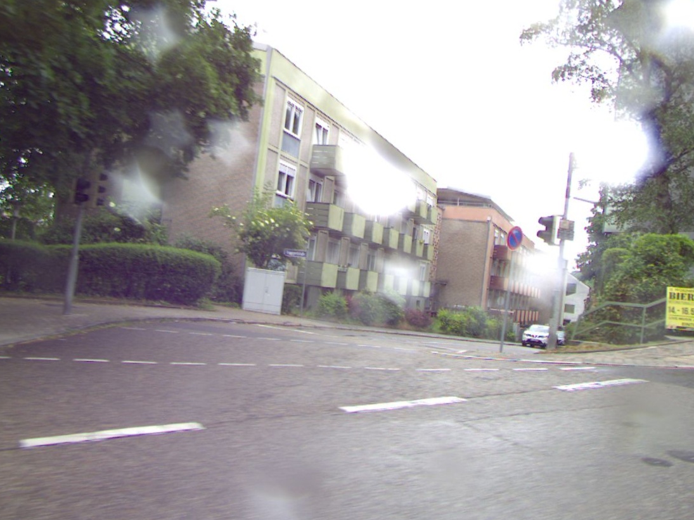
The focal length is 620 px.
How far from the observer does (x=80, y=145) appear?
1023 centimetres

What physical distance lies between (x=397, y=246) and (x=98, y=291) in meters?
27.6

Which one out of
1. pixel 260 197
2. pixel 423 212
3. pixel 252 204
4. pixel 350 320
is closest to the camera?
pixel 252 204

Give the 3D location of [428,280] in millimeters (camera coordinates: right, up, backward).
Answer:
(7300, -1810, -58228)

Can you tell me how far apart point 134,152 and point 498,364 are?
8.32 meters

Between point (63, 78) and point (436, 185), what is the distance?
5698 cm

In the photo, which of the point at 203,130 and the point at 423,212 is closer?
the point at 203,130

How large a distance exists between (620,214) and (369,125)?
19379 millimetres

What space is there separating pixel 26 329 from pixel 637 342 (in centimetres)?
1095

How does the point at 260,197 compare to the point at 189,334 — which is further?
the point at 260,197

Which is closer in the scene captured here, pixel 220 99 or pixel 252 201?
pixel 220 99

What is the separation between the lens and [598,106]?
22294mm

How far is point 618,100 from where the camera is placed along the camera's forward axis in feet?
65.9

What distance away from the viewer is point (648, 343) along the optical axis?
11841mm

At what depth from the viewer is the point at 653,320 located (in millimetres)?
14538

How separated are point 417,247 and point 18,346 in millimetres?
38771

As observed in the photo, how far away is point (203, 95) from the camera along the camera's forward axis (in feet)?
36.6

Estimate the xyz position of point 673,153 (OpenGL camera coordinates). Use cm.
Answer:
(1044, 332, -2136)

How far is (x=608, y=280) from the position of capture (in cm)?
1507

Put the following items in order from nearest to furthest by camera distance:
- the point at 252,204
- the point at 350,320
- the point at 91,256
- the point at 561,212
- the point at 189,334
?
1. the point at 189,334
2. the point at 561,212
3. the point at 91,256
4. the point at 252,204
5. the point at 350,320

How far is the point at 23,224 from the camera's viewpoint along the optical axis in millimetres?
28462

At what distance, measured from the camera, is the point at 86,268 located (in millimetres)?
16506

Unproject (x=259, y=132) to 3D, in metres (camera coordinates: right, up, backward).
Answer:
(-3.78, 5.25, -26.22)
